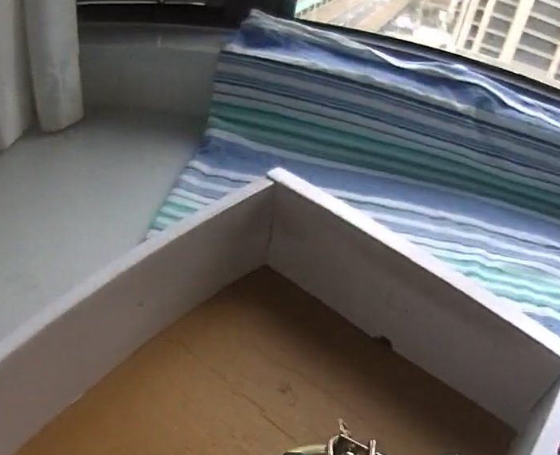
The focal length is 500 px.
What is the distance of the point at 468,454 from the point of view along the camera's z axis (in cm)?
34.7

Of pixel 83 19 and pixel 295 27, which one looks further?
pixel 83 19

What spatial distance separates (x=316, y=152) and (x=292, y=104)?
2.94 inches

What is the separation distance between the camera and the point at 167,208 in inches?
22.20

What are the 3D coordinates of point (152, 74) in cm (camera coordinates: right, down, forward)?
(-19.1, -22.9, 70.1)

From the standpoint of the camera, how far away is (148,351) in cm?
40.6

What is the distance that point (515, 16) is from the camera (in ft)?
2.264

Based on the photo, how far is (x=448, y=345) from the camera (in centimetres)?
38.3

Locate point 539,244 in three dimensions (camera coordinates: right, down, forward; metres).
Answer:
(0.335, 0.011, 0.591)

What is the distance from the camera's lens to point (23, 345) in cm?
29.1

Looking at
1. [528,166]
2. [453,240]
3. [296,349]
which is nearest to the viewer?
[296,349]

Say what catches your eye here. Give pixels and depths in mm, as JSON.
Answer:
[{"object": "white box", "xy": [48, 364], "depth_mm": 320}]

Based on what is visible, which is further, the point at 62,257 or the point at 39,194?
the point at 39,194

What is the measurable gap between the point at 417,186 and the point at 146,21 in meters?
0.507

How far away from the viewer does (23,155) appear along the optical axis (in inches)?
25.83

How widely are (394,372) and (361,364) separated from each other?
0.098 feet

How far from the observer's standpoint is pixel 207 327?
43.2cm

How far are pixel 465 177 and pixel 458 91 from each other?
4.76 inches
